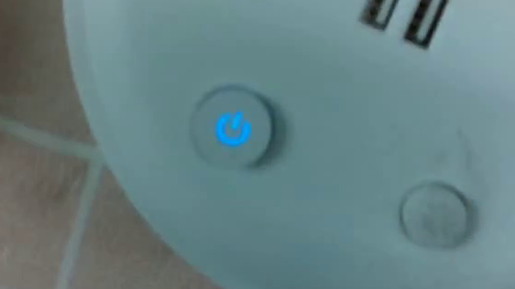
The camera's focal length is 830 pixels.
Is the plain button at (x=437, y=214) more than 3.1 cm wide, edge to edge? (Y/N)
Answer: N
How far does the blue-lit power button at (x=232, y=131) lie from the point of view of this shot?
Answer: About 16.3 cm.
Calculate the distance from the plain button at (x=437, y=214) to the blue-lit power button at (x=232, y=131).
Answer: Straight line: 4.4 cm.
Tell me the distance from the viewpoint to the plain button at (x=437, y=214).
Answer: Its depth is about 16.3 cm.
